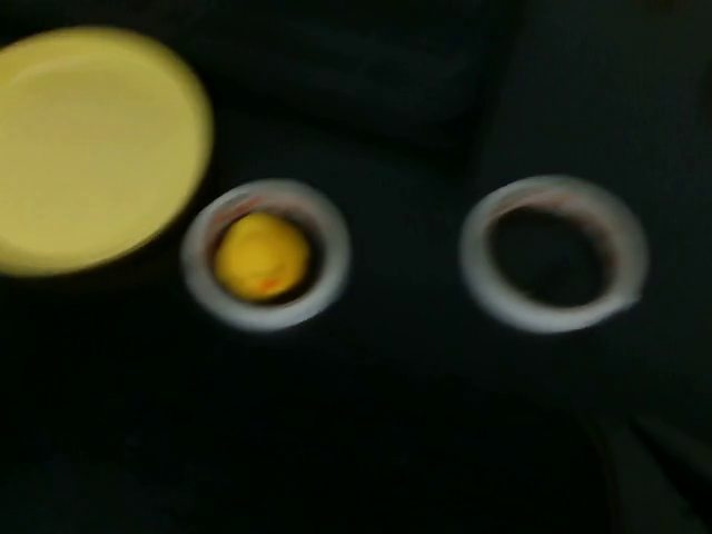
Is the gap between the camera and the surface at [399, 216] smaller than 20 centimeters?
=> No.
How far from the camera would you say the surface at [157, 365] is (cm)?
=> 40.4
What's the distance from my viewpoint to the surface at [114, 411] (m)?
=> 0.395
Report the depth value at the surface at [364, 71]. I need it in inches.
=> 18.5
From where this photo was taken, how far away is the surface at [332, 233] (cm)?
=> 43.3
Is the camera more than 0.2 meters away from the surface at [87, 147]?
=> Yes.
